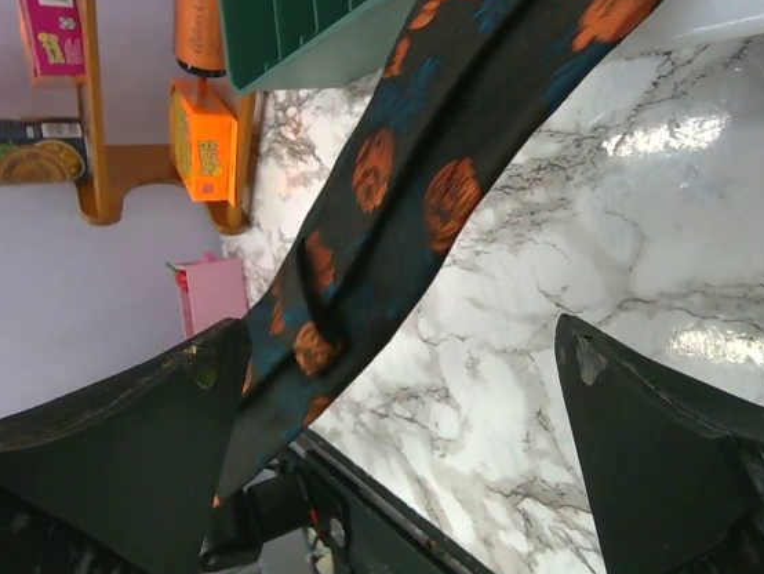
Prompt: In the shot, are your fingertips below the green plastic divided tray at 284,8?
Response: yes

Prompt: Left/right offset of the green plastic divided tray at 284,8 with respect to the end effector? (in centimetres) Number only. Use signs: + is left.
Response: +8

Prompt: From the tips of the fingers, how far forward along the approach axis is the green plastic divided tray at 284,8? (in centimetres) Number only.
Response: 27

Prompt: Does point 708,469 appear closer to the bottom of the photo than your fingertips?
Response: yes

